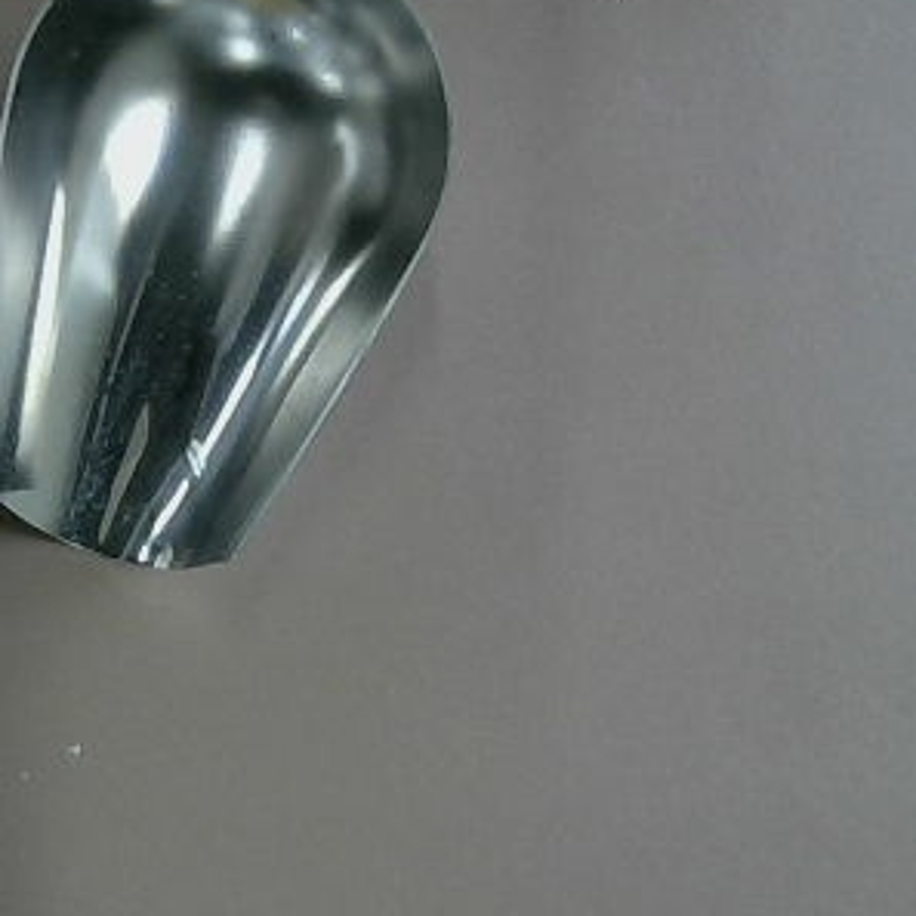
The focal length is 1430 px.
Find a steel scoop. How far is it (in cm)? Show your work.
Pixel: (208, 322)
Opposite edges: (7, 91), (445, 164)
Apparent size = √((445 − 7)² + (164 − 91)²) = 444 px
Actual size ≈ 9.6 cm
Depth = focal length × actual size ÷ apparent size = 1430 × 9.6 ÷ 444 = 30.9 cm
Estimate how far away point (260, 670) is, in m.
0.342
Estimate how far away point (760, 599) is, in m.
0.348
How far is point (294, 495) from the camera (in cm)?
34.5
